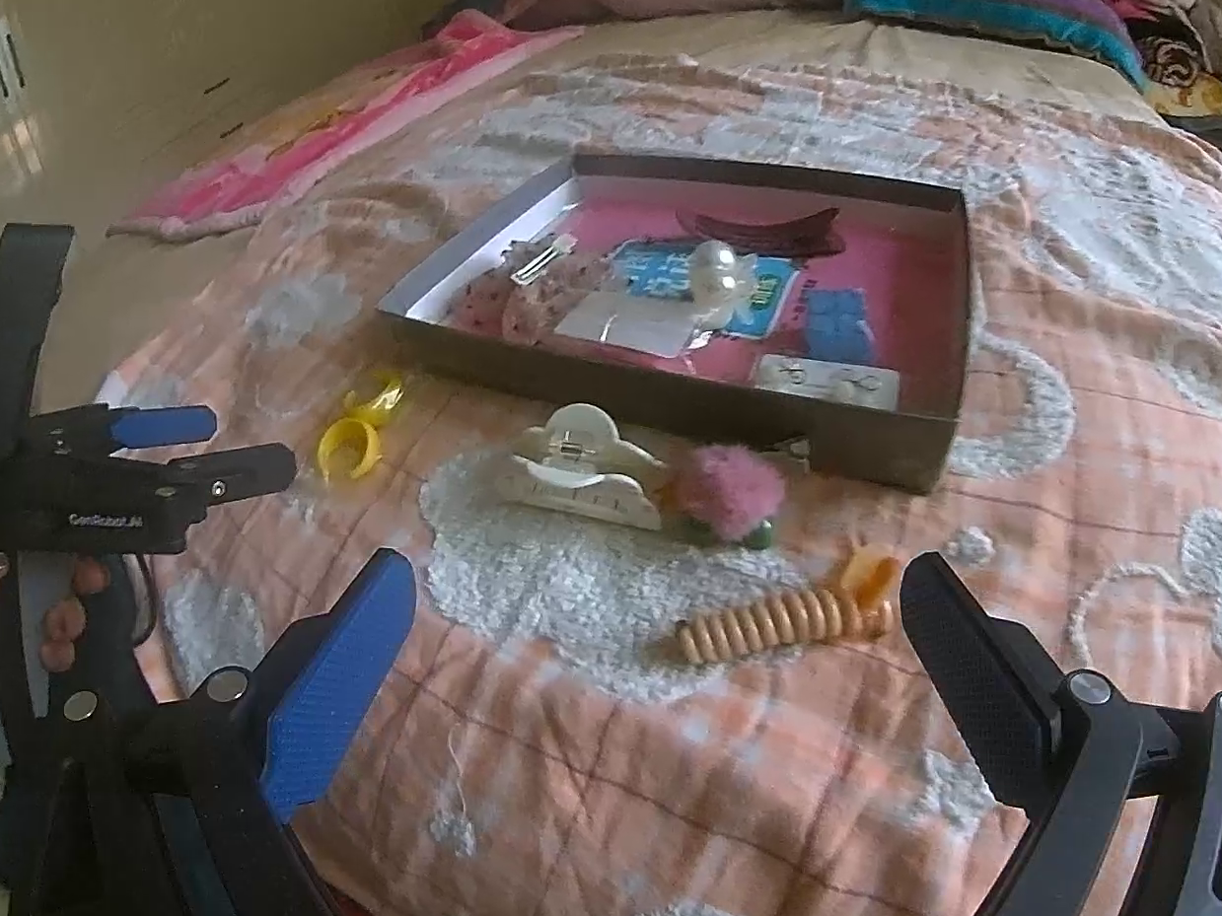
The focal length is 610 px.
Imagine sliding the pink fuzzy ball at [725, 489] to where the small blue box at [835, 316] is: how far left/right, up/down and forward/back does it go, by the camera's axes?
6.0 centimeters right; 7.2 centimeters up; 5.9 centimeters forward

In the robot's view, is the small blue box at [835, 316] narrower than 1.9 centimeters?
no

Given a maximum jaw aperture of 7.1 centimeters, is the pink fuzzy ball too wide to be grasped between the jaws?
no

